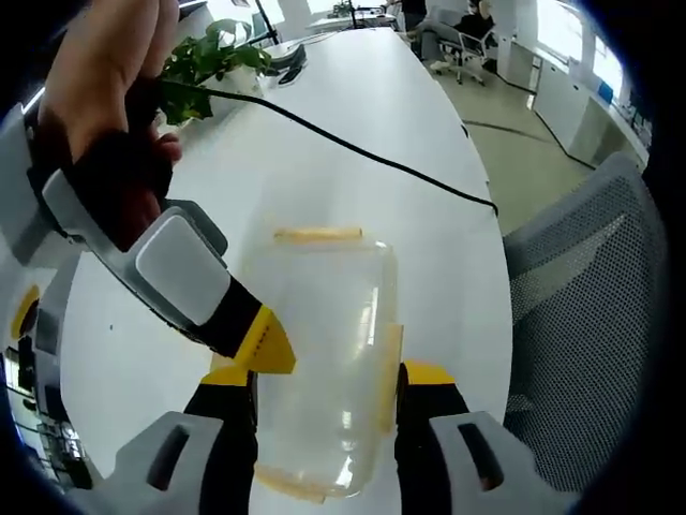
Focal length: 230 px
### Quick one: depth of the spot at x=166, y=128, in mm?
643 millimeters

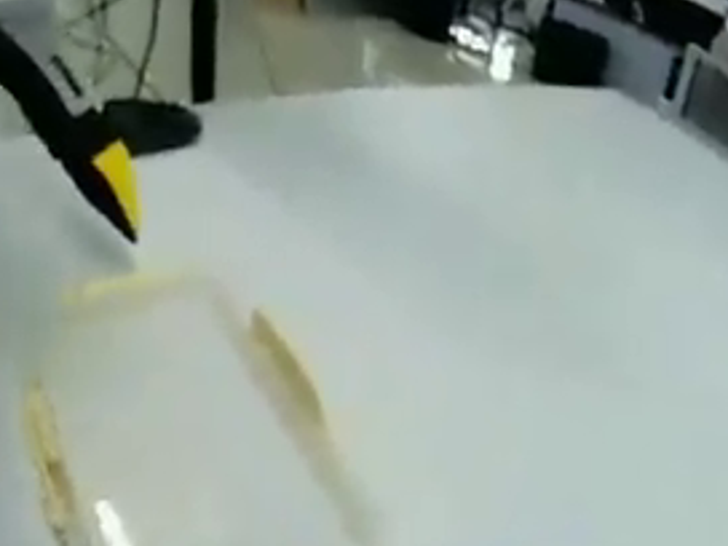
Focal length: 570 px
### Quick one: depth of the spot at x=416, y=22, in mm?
4242 millimeters

